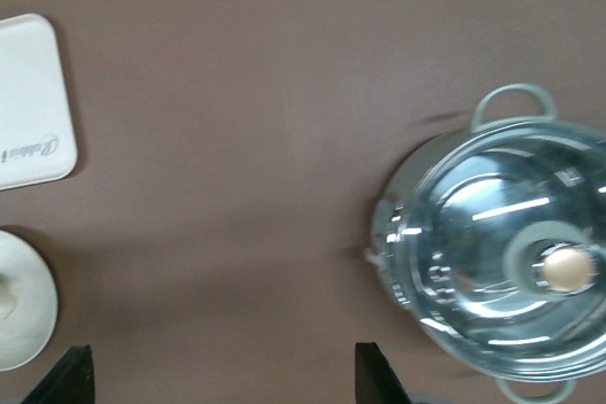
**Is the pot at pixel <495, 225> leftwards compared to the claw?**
No.

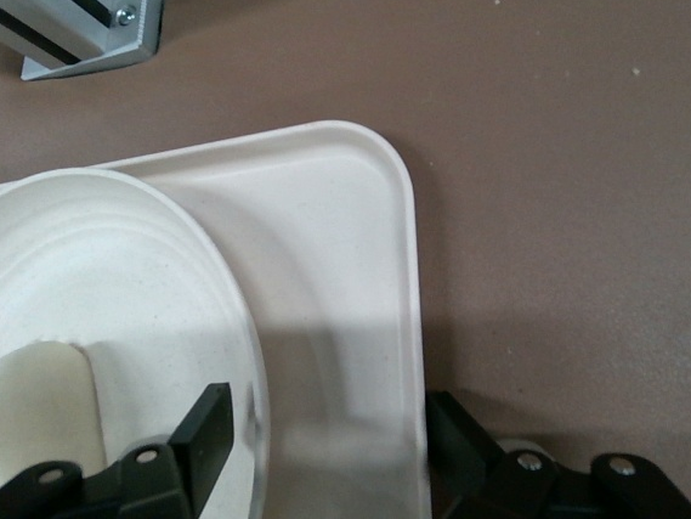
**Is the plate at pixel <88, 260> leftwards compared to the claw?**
Yes.

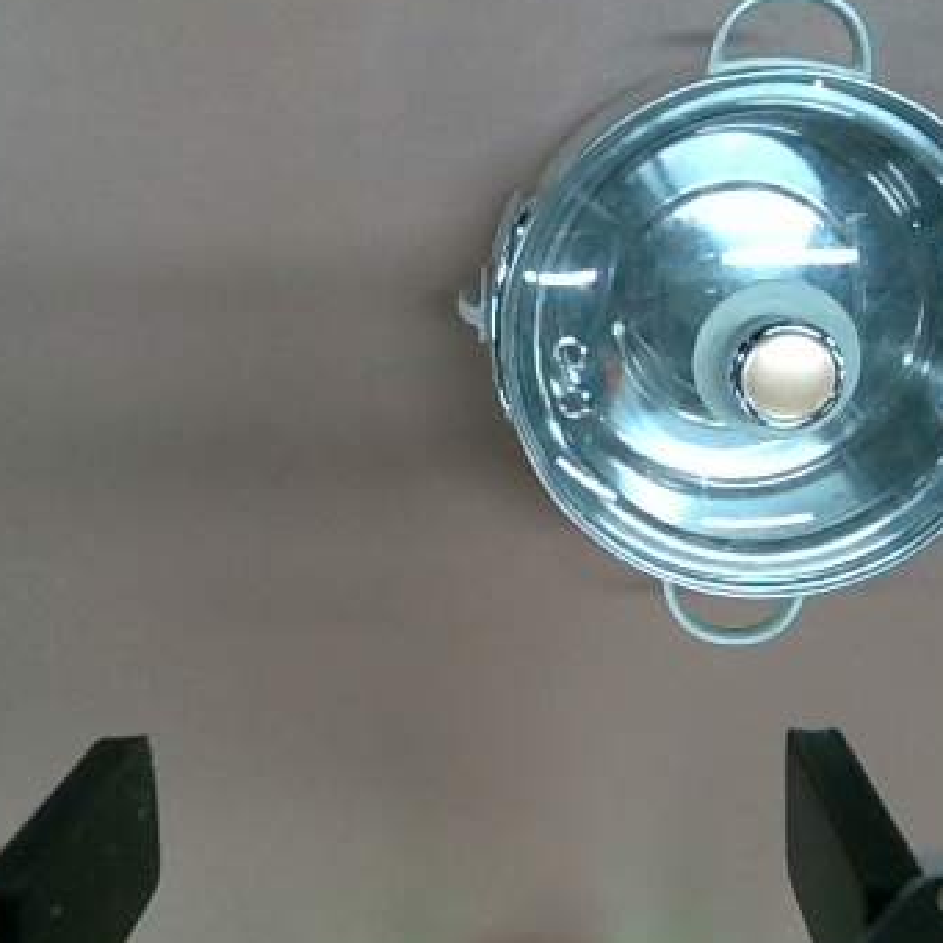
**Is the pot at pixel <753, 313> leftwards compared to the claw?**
No.

